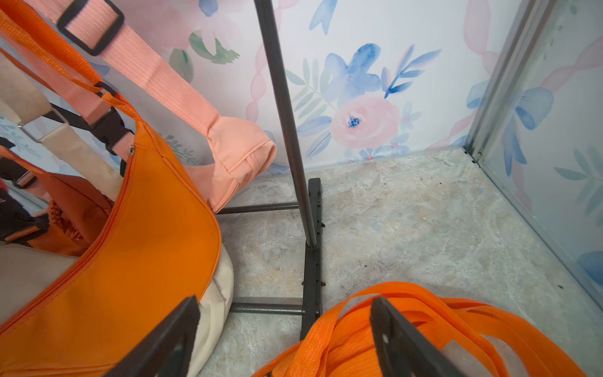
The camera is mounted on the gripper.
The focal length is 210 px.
I want to know the distance between the gripper fingertips and the hanging orange bag seen at (147,244). [meters] -> Looks like 0.275 metres.
Would moving the gripper 0.1 metres in its pointing direction leave it still before the peach bag seen at (238,153)? Yes or no? -> yes
What side-to-side motion aligns the claw with the peach bag seen at (238,153) (meters)? -> Best guess: 0.067 metres to the left.
